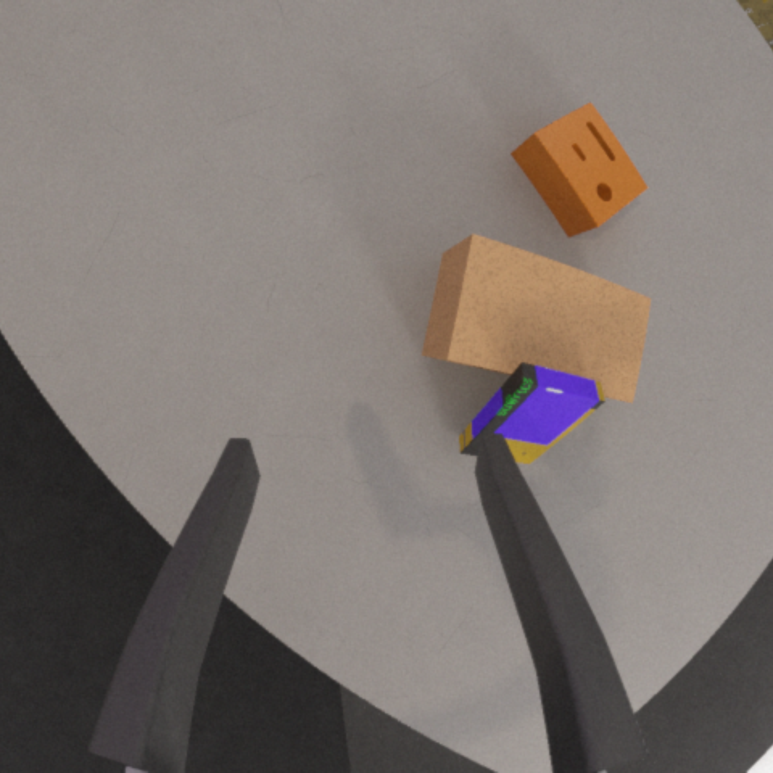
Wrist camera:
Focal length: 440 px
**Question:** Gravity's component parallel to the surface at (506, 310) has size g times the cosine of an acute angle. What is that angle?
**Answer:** 90 degrees

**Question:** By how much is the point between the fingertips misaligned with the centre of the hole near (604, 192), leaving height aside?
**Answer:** 208 mm

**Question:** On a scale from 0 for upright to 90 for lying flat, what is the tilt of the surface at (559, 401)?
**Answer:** 40 degrees

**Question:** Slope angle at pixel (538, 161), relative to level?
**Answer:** 90 degrees

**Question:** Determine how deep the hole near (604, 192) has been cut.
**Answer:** 11 mm

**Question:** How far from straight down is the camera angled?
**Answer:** 11 degrees

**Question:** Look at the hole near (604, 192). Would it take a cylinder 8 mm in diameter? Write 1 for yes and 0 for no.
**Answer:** 1

